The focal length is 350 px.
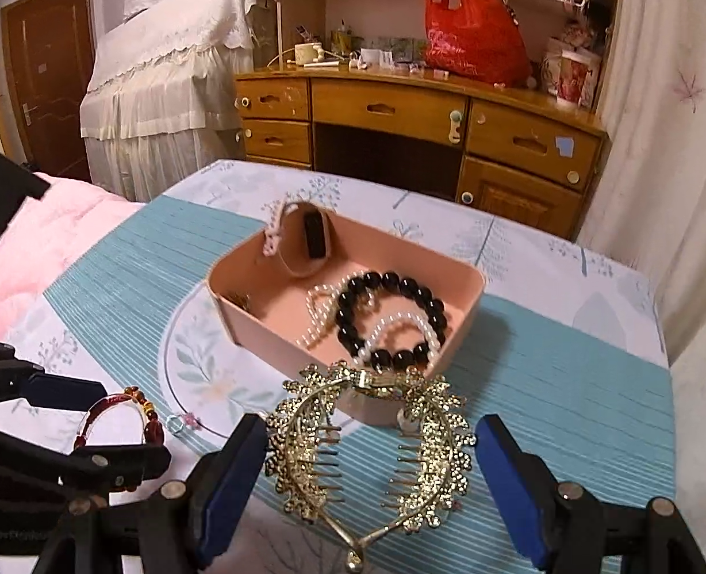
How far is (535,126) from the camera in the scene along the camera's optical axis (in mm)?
708

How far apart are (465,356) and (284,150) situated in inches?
44.03

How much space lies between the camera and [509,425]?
0.199m

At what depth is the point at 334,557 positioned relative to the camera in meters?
0.144

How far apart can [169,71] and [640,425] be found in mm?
1691

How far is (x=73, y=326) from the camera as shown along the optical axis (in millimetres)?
274

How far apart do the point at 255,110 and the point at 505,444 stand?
1.297 m

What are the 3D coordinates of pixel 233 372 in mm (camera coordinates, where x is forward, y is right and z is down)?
(236, -86, 60)

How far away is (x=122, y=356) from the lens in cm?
24.7

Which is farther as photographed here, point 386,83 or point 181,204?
point 386,83

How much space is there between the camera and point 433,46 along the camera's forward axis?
0.870 meters

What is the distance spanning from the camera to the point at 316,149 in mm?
1127

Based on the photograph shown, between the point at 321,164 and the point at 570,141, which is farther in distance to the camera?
the point at 321,164

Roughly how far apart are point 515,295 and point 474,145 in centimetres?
68.3

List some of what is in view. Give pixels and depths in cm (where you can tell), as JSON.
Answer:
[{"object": "black band", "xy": [313, 237]}, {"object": "black bead bracelet", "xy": [390, 283]}, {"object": "clear ring", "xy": [117, 418]}, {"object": "small blue-and-pink trinket", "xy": [180, 421], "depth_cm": 20.5}, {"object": "wooden desk", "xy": [416, 125], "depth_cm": 88.3}, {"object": "pink tray", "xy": [238, 326], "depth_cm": 23.5}]

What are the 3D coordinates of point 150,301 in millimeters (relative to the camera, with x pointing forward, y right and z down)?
(295, -192, 9)

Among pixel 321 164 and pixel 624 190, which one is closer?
pixel 624 190

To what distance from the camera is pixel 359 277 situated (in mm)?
276
